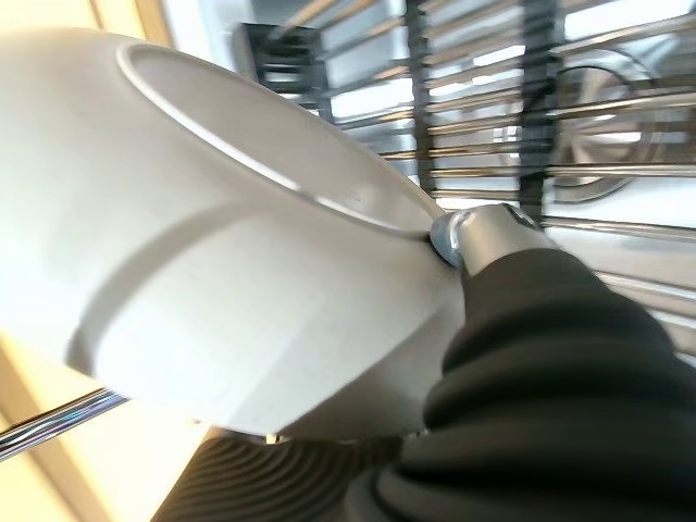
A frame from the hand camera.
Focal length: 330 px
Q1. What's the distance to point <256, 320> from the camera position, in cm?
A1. 6.9 cm.

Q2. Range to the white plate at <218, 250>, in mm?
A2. 70 mm.

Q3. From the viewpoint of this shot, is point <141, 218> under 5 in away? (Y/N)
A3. Y.

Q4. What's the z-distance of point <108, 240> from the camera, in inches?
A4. 2.6 in.

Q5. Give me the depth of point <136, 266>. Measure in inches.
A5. 2.6 in.

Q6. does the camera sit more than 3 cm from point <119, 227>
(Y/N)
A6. Y.

